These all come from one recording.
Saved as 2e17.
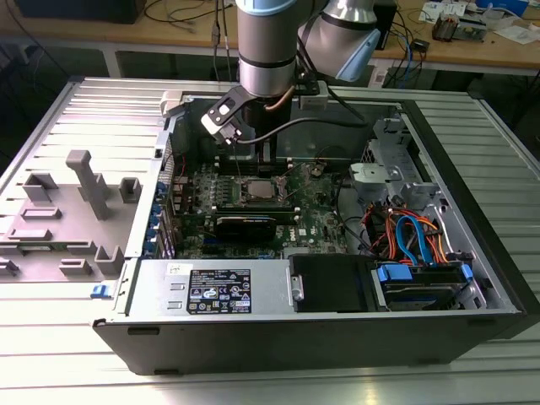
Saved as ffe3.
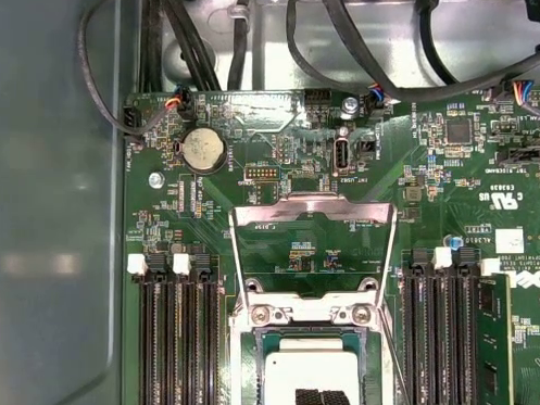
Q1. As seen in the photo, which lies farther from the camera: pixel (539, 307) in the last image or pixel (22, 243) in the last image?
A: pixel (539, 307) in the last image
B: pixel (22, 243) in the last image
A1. A

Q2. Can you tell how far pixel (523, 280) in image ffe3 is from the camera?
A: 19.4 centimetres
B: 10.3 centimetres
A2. A

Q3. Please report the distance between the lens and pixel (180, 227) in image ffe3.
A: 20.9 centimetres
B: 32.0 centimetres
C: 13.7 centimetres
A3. A

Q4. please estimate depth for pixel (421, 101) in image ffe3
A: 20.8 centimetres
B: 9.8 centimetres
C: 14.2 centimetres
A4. A

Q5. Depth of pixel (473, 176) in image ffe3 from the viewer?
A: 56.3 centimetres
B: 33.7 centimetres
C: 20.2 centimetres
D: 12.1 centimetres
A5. C

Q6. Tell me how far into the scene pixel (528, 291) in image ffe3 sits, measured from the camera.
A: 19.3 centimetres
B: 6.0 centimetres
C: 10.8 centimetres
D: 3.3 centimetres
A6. A

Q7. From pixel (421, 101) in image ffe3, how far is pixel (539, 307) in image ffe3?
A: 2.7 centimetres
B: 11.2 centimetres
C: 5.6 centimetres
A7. B

